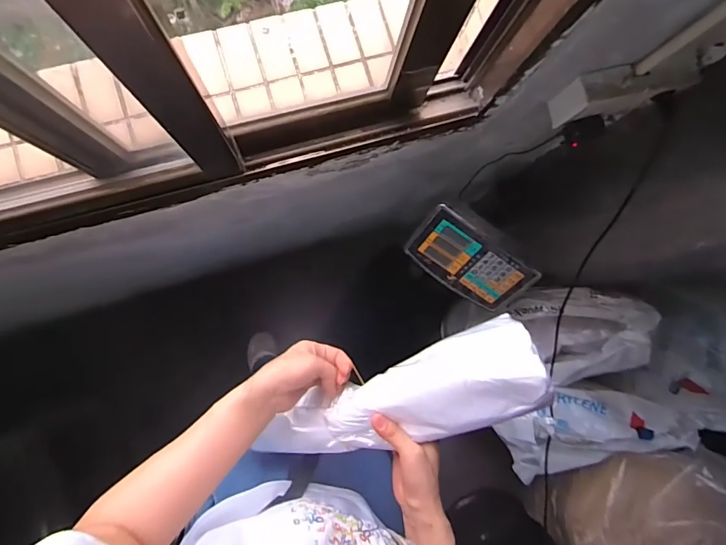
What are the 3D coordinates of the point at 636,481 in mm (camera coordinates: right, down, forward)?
(654, 500, 1006)

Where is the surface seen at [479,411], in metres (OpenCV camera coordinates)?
(0.125, 0.148, 0.448)

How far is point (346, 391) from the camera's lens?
0.505m

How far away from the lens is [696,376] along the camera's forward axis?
101.4 centimetres

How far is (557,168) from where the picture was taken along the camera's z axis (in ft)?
3.338

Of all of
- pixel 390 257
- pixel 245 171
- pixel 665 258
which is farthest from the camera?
pixel 390 257

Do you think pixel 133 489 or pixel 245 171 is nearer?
pixel 133 489

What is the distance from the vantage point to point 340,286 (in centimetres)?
127.0

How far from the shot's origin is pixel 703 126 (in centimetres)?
62.3

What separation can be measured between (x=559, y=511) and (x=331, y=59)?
1251 millimetres

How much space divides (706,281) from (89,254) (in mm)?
1416

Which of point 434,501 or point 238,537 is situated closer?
point 238,537

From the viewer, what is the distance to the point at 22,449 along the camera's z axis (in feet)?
2.632

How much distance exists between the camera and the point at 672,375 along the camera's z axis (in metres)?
1.039

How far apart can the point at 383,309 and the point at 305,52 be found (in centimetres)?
83.2

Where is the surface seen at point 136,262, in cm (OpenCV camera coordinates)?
(-51.6, -2.3, 95.9)

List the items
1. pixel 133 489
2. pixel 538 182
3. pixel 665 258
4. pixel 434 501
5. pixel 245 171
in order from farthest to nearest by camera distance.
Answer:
pixel 538 182, pixel 665 258, pixel 245 171, pixel 434 501, pixel 133 489

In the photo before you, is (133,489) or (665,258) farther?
(665,258)

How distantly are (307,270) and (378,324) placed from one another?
0.281 metres

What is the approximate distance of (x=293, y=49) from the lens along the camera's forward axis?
2.042ft

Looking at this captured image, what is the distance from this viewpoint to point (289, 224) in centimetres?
112.3

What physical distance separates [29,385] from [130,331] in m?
0.216

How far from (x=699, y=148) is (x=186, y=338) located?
1.137m
